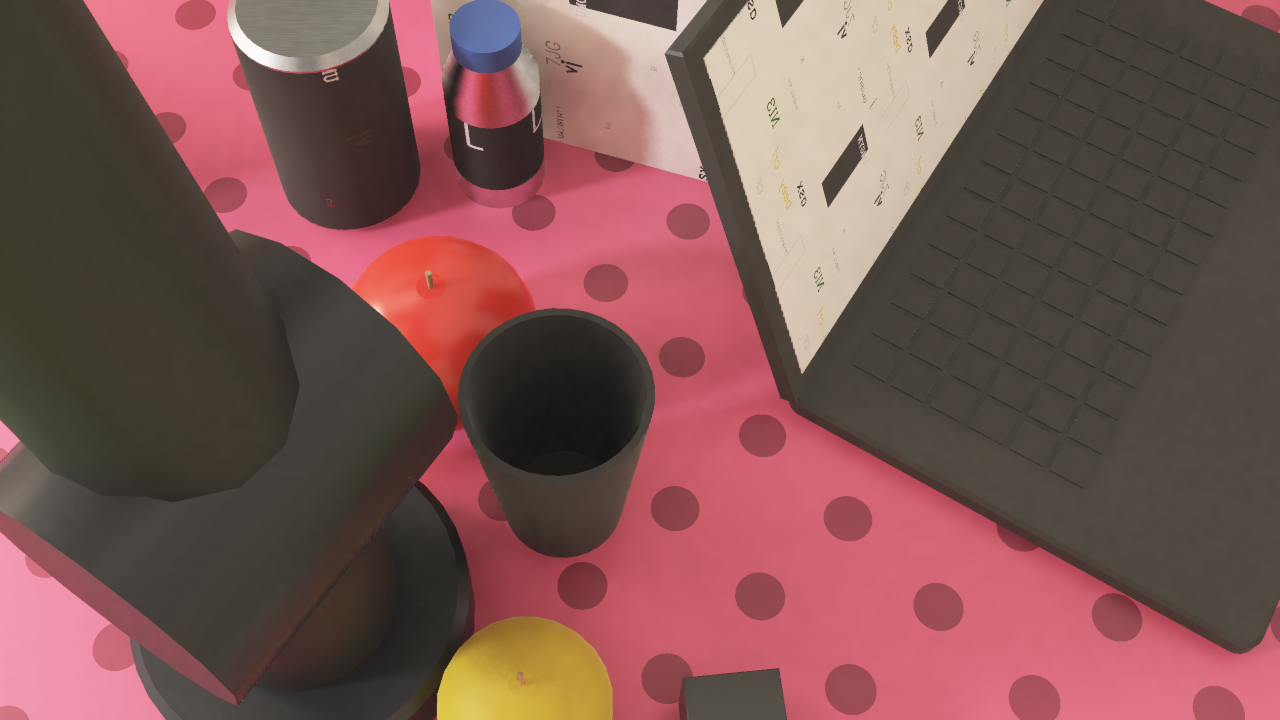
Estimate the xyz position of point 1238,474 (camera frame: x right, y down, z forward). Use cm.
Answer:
(25.7, 4.9, 61.2)

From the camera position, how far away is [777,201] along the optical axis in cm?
55.9

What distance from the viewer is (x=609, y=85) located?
2.142 ft

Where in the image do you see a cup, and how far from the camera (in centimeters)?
[558, 424], 60.1 centimeters

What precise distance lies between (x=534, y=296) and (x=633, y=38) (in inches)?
4.97

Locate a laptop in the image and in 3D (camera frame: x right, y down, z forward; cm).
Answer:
(1022, 264), at (17.7, -4.4, 65.9)

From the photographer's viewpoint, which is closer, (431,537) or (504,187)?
(431,537)

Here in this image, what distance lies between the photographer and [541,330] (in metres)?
0.545

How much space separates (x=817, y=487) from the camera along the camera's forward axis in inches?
24.32

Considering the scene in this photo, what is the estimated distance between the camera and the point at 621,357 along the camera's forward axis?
21.36 inches

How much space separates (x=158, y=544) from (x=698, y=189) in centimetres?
36.8

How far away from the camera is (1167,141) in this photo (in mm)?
695

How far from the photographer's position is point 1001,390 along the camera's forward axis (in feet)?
2.059

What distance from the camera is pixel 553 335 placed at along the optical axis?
1.800 feet

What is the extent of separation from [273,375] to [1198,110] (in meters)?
0.504

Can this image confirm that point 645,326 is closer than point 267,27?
No

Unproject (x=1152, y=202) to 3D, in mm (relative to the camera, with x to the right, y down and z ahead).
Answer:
(244, -75, 678)

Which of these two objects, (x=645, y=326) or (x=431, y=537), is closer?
(x=431, y=537)

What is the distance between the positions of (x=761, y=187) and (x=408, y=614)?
21.3 centimetres
